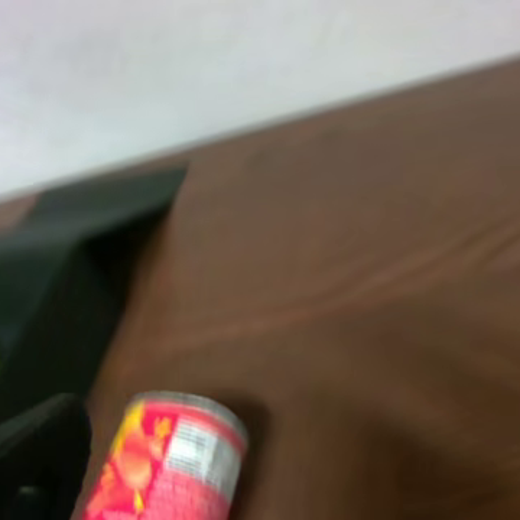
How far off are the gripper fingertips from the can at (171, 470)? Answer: 15.6 centimeters
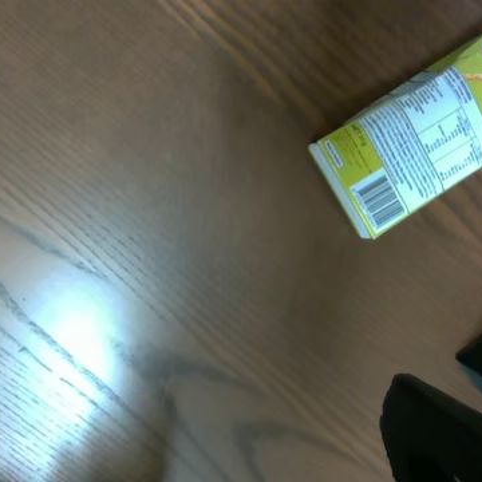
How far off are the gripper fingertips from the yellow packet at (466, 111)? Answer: 29.8 centimeters
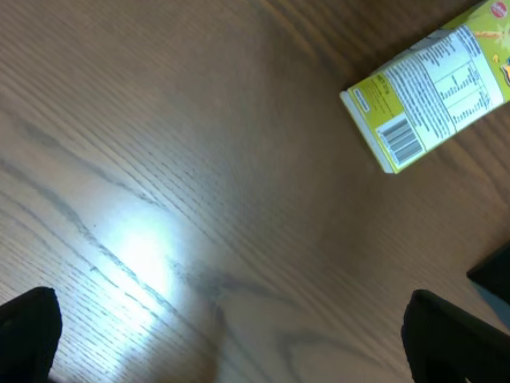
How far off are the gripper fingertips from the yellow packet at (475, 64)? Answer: 29.7 centimeters
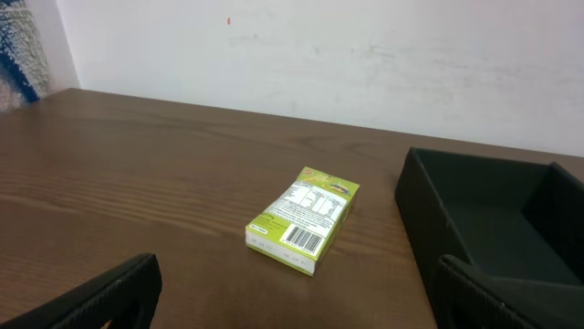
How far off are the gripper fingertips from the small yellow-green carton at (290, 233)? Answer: 19.8 centimeters
